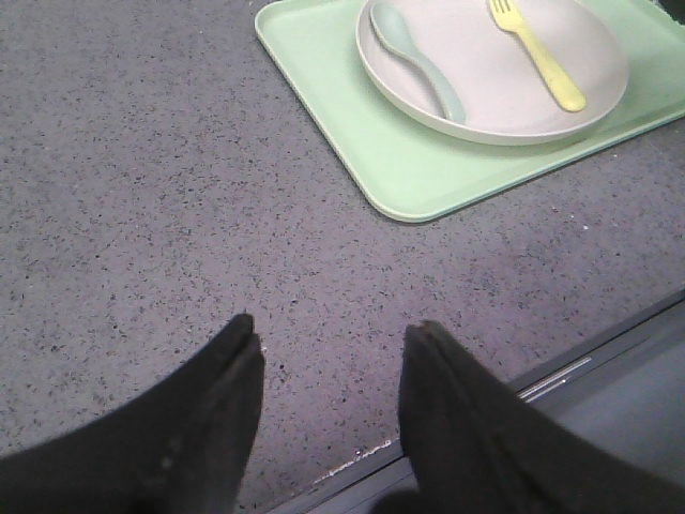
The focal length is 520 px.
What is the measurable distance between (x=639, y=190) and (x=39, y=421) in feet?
1.357

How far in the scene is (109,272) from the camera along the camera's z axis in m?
0.325

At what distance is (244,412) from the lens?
10.0 cm

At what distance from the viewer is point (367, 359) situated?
11.91 inches

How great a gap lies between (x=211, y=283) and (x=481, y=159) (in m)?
0.216

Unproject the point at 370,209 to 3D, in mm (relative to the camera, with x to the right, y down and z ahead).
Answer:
(19, -17, 365)

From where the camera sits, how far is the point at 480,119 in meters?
0.416

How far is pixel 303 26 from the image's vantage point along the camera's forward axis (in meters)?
0.478

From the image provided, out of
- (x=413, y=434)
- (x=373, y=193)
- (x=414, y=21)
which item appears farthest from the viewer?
(x=414, y=21)

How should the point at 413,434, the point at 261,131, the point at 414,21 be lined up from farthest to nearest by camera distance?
the point at 414,21
the point at 261,131
the point at 413,434

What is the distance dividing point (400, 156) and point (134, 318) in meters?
0.213

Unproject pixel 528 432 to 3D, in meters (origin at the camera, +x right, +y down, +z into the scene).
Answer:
(0.026, 0.028, 0.075)

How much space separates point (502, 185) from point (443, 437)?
0.990 ft

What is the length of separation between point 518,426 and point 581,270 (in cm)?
30.0

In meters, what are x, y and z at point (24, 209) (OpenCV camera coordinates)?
(-0.210, -0.016, 0.349)

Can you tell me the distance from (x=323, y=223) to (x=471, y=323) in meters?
0.116

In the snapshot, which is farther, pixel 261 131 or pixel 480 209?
pixel 261 131

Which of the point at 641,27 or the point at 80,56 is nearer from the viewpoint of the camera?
the point at 80,56

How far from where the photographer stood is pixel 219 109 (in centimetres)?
41.4

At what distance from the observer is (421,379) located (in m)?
0.107

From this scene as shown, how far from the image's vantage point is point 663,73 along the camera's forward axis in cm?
46.7

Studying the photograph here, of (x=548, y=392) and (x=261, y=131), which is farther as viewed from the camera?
(x=261, y=131)

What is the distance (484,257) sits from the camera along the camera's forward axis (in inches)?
13.69
